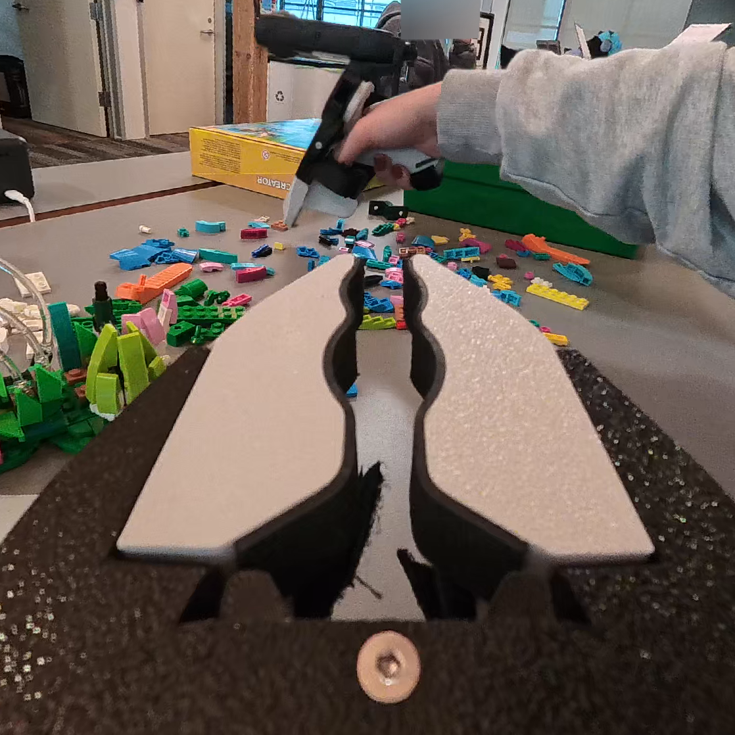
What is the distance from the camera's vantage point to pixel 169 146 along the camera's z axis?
13.701ft

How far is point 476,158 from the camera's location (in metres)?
0.394

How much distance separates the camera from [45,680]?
0.187ft

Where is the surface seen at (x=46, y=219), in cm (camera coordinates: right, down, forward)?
(-28.6, -13.7, 46.8)

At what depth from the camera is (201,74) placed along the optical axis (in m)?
4.701

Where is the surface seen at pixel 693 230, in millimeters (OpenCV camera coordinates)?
(218, -93, 336)

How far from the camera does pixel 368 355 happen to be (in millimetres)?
326

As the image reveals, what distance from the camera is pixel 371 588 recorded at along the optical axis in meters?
0.193

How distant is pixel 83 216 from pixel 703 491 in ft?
1.761

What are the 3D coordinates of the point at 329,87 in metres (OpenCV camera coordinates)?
(-0.322, -2.432, 4.266)

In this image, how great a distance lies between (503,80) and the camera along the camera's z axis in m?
0.352

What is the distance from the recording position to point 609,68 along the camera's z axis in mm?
325

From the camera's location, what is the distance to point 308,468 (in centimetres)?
7.6
